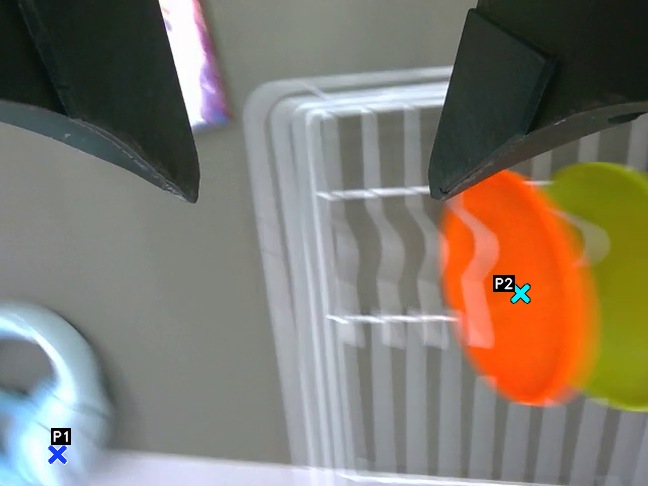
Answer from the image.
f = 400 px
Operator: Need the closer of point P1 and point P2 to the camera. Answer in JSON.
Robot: {"estimate": "point P2"}
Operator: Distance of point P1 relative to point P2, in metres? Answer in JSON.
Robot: {"estimate_m": 0.448}
